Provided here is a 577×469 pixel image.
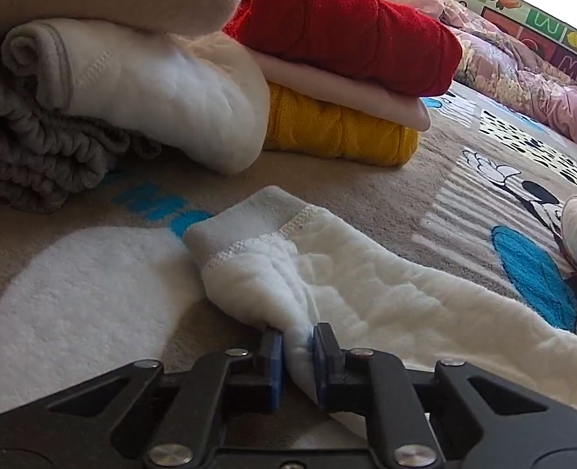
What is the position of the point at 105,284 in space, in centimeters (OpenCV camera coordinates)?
(-7.3, 2.0, 15.3)

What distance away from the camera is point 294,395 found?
136 millimetres

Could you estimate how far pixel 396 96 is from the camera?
0.31m

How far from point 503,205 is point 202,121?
307 millimetres

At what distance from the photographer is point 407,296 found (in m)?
0.17

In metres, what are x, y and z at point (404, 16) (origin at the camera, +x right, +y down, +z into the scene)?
(0.088, -0.166, 0.274)

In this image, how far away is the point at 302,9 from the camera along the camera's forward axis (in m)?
0.24

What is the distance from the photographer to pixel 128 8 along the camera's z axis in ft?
0.52

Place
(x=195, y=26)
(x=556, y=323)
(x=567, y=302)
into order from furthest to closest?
(x=567, y=302), (x=556, y=323), (x=195, y=26)

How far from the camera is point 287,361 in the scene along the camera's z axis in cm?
13.4

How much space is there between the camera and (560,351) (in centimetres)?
15.1

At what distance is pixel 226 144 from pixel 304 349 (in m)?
0.13

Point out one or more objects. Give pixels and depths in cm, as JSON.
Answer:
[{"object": "red sweater", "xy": [346, 26], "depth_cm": 25.6}, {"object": "grey cartoon-mouse blanket", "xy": [484, 191], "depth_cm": 37.8}]

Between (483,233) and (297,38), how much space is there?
0.648 feet

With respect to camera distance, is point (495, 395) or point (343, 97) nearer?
point (495, 395)

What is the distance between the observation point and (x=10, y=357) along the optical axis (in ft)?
0.37

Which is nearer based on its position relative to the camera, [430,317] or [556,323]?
[430,317]

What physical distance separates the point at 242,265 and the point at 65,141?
0.10m
